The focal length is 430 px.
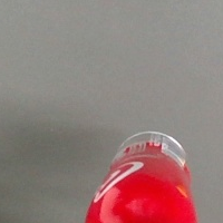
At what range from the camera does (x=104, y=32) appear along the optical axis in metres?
0.539

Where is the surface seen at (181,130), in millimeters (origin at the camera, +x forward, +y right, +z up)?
(560, 92, -26)

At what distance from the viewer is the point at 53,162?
0.590m

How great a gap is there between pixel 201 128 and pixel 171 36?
125 millimetres

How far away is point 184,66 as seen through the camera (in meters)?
0.538

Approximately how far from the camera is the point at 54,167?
0.592 meters

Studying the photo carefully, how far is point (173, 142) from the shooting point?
0.296 meters

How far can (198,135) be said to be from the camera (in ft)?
1.833

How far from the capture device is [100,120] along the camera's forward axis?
1.863 feet

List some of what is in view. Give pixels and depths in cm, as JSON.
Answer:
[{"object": "bottle", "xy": [137, 221], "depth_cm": 16.7}]

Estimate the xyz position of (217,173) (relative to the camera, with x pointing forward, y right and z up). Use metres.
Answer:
(0.569, 0.143, -0.084)

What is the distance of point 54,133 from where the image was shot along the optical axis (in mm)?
579
